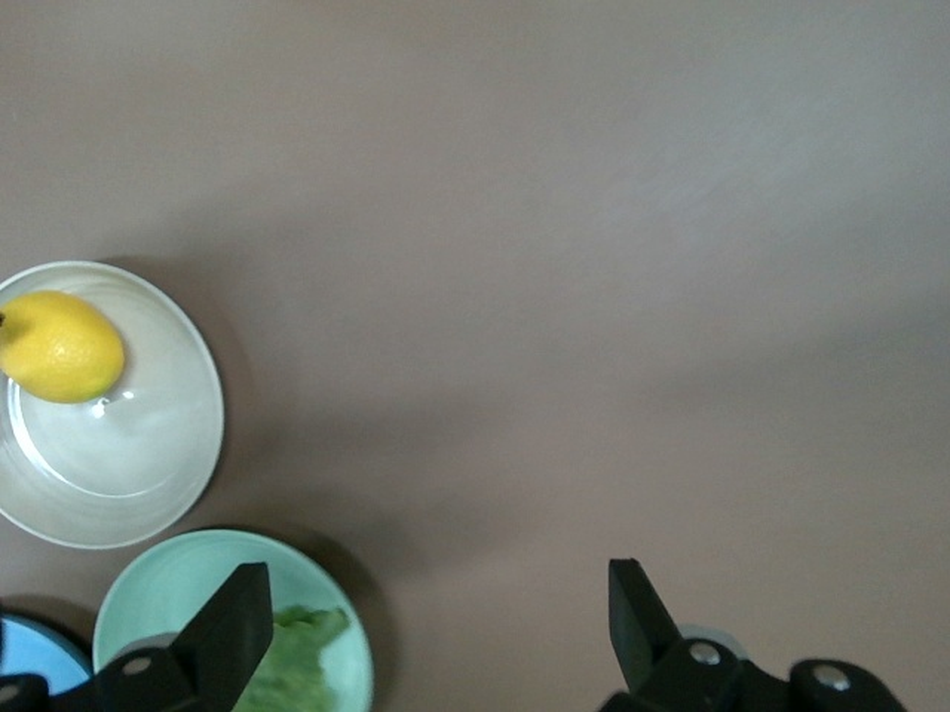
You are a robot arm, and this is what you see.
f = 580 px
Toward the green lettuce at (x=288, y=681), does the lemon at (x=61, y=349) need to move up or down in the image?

down

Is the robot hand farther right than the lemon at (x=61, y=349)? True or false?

true

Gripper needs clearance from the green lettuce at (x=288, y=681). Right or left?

right

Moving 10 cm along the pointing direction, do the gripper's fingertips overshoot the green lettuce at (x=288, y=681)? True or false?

false

